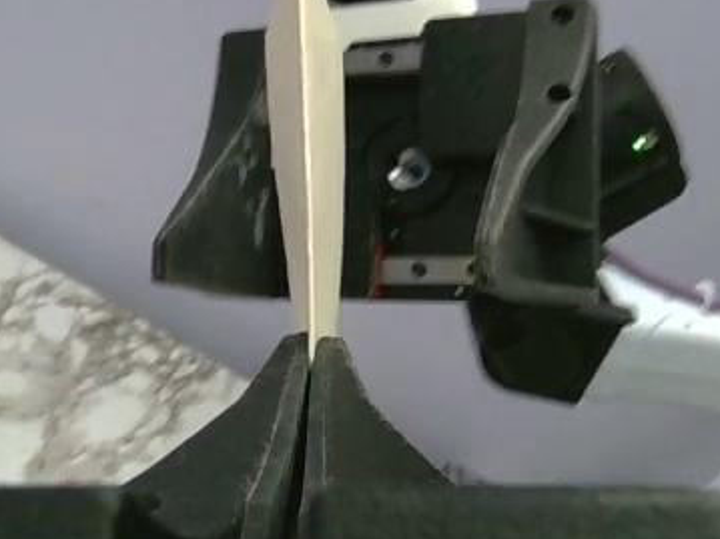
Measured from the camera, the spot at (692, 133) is 27.5 inches away.
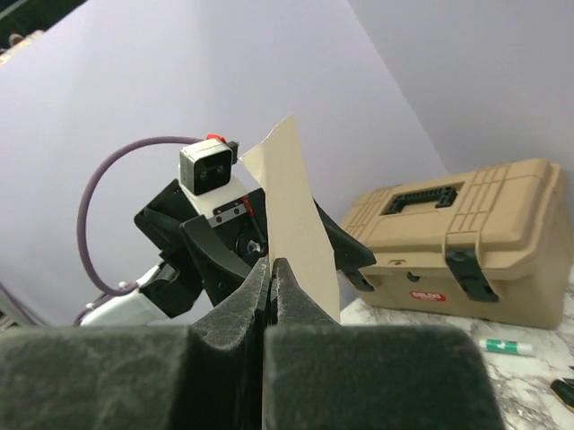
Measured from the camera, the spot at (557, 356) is 21.2 inches away.
